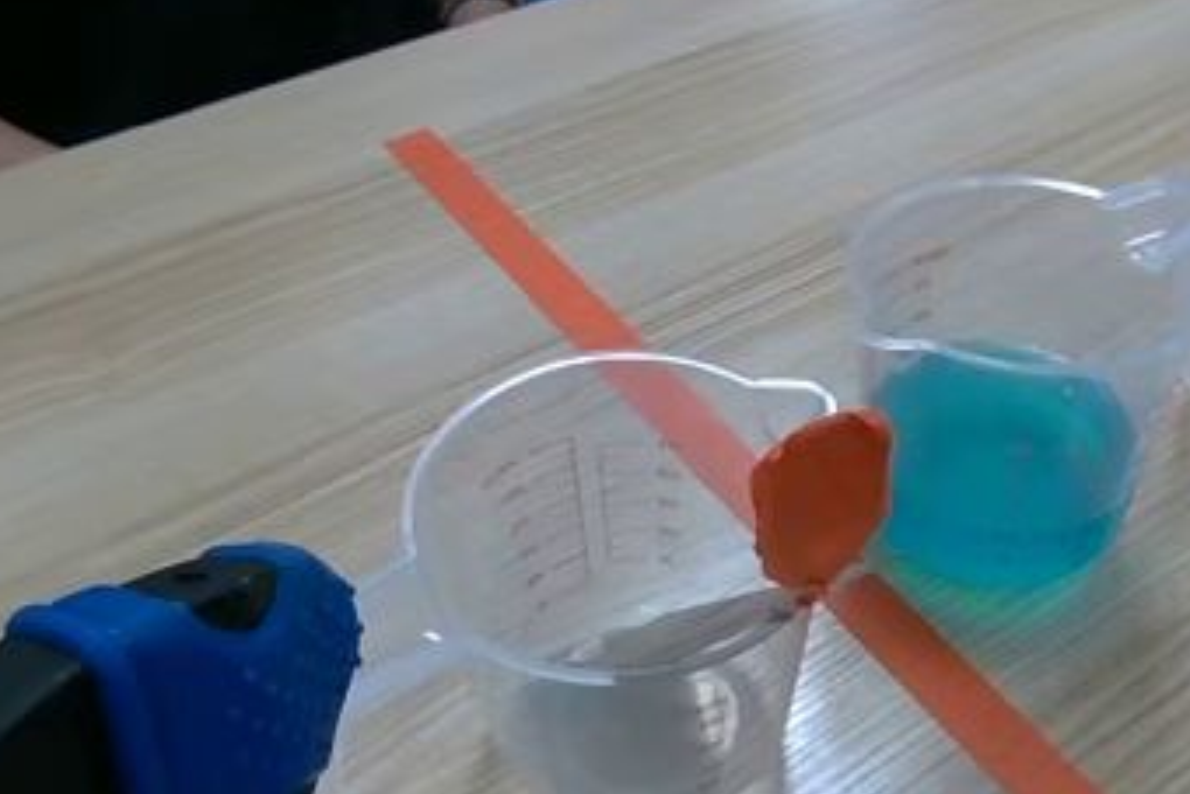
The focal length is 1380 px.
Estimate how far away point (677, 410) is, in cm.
33.6
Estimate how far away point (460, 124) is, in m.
0.55
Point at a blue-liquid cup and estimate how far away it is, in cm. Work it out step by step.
Pixel: (1037, 309)
Edge pixels: (1057, 183), (1057, 578)
Span in the image = 578 - 183 = 395 px
Real span ≈ 11.1 cm
Distance from the camera = focal length * real span / span in the image = 1380 * 11.1 / 395 = 38.8 cm
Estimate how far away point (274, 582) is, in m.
0.10
